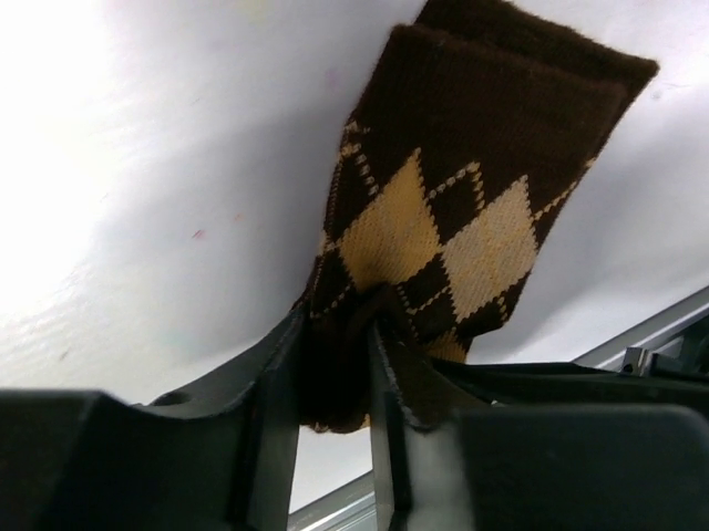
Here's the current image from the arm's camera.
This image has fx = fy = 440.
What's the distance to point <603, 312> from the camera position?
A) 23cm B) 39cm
A) 23cm
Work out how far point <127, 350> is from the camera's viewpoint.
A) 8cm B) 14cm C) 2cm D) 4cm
B) 14cm
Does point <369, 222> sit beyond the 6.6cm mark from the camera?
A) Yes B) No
A) Yes
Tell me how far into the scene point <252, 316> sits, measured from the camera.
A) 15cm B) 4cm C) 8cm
A) 15cm
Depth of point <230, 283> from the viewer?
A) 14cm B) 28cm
A) 14cm
